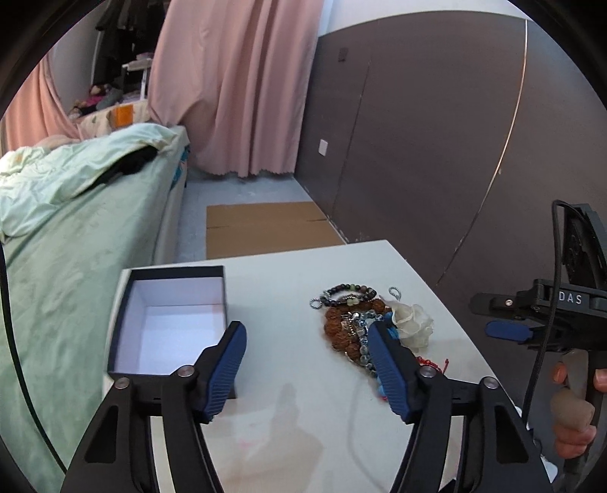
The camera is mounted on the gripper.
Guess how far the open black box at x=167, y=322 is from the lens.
approx. 22.0 centimetres
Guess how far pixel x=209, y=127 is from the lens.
approx. 125.4 centimetres
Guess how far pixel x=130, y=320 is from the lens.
approx. 17.7 centimetres
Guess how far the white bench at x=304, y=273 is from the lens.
approx. 32.3 centimetres
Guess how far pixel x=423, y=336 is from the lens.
approx. 23.3 centimetres
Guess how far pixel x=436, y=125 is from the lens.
approx. 58.2 centimetres
